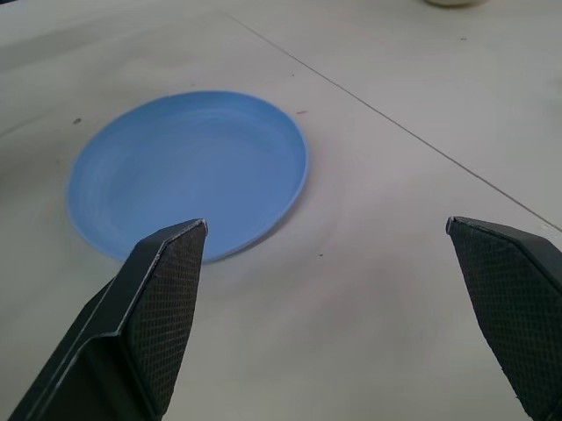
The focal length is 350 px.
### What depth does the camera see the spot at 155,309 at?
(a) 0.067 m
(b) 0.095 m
a

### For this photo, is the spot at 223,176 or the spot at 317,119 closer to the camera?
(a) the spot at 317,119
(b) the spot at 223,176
b

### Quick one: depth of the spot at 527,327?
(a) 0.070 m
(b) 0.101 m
a

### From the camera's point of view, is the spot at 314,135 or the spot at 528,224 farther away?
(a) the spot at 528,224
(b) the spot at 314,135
b

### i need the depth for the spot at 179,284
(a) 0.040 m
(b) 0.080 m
b

